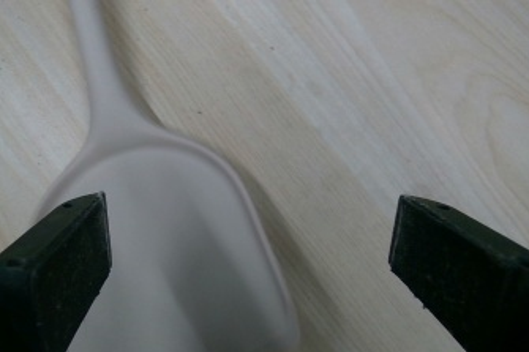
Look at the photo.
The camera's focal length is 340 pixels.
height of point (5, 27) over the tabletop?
About 0.0cm.
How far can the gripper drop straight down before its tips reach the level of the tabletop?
About 3.7cm.
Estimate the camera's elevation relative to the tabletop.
About 15.0cm.
